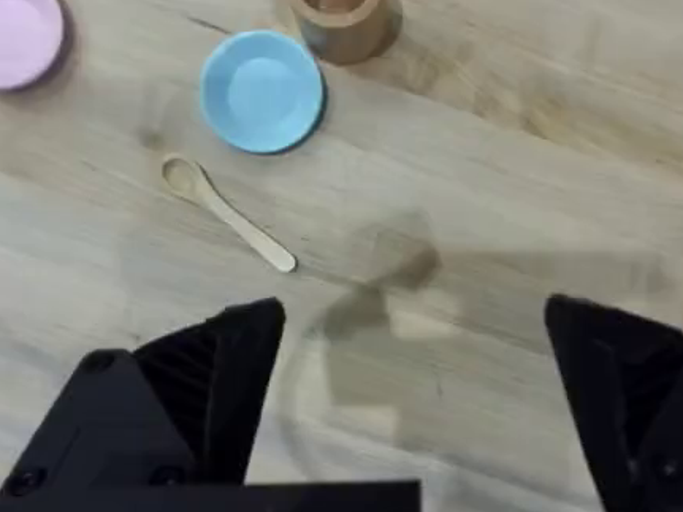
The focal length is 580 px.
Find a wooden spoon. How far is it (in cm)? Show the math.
Location: (230, 213)
Opposite edges: (160, 161), (296, 258)
Span in the image = sqrt((296 - 160)^2 + (258 - 161)^2) = 167 px
Real span ≈ 11.2 cm
Depth = focal length * real span / span in the image = 580 * 11.2 / 167 = 38.9 cm
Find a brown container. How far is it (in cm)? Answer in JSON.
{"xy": [347, 18], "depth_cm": 32.9}
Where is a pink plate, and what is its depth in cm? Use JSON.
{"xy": [0, 34], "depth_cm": 37.6}
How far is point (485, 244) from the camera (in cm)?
38.8
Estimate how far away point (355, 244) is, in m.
0.386
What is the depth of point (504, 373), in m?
0.388
